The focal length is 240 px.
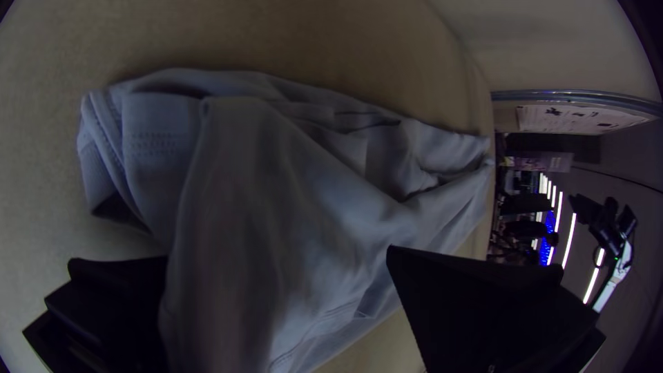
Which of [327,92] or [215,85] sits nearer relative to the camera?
[215,85]

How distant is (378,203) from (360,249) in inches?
1.09

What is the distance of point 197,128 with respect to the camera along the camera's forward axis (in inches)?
3.26

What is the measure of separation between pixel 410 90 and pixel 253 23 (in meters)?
0.169

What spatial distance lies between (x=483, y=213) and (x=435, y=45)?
0.411 meters

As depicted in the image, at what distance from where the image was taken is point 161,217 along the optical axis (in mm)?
77

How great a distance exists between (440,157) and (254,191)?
227mm

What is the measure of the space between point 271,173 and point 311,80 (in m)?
0.072

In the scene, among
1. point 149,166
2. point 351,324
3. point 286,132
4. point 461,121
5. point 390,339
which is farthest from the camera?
point 461,121

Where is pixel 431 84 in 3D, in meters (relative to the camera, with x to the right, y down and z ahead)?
(0.142, -0.130, 0.250)

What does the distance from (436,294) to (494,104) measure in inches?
45.47

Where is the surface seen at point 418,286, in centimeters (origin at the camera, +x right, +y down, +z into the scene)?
(3.7, 3.5, 7.5)

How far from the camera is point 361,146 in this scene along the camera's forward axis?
134mm

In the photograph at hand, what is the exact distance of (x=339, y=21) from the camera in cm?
14.3

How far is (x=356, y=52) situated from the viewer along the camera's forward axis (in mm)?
157

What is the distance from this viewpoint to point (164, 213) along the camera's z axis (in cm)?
7.8

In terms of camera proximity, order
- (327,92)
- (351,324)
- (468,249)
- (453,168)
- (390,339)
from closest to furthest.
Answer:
(327,92) < (351,324) < (390,339) < (453,168) < (468,249)

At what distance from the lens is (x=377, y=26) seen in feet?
0.573

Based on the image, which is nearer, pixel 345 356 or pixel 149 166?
pixel 149 166

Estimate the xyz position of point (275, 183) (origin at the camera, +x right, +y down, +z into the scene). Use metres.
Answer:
(-0.016, -0.002, 0.094)

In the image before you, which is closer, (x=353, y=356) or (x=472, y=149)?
(x=353, y=356)

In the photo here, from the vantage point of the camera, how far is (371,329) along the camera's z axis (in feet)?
0.662

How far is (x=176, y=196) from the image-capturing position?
81 millimetres
